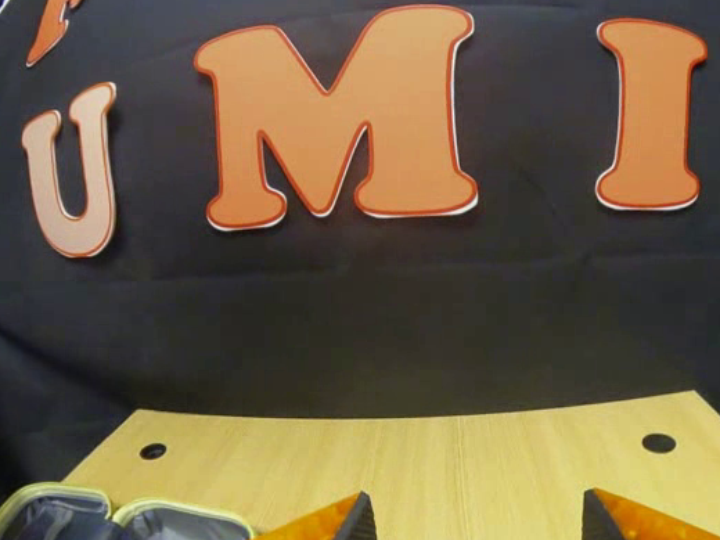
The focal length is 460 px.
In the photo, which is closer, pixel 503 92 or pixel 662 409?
pixel 503 92

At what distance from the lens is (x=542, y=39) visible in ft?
1.492

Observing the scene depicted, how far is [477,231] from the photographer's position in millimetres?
564

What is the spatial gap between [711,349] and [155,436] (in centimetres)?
103.6

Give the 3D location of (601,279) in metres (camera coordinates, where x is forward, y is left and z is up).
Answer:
(0.557, -0.335, -0.010)

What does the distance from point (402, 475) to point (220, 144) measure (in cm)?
57.9

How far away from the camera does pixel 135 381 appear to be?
0.784m

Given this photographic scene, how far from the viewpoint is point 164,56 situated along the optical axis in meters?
0.552

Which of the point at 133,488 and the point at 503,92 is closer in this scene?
the point at 503,92

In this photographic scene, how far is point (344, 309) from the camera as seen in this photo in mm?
643

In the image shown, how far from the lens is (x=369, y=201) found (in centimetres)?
57.1

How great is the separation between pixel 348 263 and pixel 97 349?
571 millimetres

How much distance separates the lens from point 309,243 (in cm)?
61.2

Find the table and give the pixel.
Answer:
[479, 485]

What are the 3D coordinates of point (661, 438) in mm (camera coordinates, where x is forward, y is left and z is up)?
(506, -438, -285)

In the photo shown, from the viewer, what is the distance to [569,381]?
2.060 feet

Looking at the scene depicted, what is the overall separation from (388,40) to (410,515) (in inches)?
26.56

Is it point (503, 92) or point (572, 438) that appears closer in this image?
point (503, 92)
